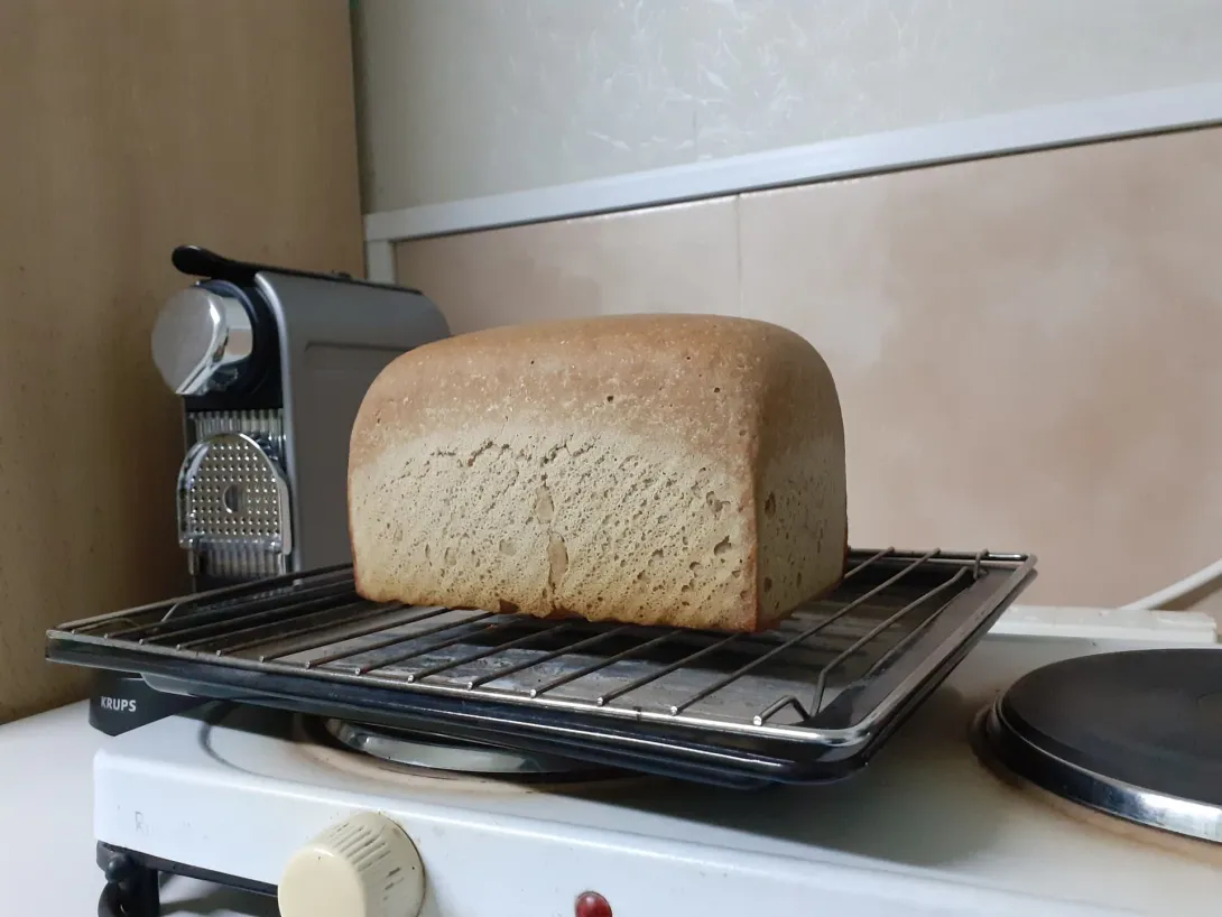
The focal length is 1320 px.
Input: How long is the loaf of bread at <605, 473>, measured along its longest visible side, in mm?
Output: 221mm.
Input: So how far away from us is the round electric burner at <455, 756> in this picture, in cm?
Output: 52.7cm.
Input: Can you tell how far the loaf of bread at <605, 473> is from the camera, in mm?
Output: 582mm.
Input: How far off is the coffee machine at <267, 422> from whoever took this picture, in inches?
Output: 30.8in.
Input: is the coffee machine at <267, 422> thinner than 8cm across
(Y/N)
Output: N.
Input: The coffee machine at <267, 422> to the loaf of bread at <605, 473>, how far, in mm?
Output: 286mm.
